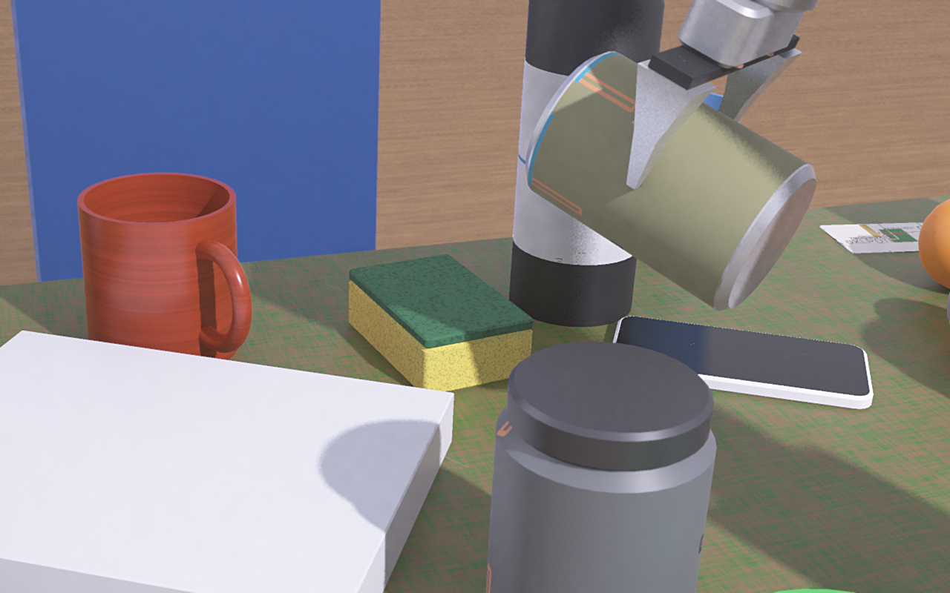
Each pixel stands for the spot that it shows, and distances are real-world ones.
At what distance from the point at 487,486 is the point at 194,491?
5.47 inches

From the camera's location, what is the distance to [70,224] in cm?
198.1

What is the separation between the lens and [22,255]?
2.400m

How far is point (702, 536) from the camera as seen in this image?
465 millimetres

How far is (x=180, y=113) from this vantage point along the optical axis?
77.75 inches

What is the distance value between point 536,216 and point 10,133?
261.9cm

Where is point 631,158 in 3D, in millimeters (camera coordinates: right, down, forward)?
(64, -57, 526)

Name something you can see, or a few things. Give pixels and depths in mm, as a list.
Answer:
- mug [164,264]: 652 mm
- phone [759,362]: 714 mm

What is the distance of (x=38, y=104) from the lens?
189.3 cm

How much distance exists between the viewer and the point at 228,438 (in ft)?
1.874

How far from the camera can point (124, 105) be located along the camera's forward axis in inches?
76.35

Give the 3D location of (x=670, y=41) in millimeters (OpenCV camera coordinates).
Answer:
(664, -869, 4374)

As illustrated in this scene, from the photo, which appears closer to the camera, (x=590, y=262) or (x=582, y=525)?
(x=582, y=525)

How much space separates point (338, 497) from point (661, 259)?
0.170 m

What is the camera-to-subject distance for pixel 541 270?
0.755 m

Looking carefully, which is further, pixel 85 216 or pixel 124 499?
pixel 85 216

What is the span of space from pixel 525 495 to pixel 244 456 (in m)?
0.163

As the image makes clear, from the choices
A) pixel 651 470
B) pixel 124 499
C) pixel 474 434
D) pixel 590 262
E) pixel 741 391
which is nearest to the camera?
pixel 651 470
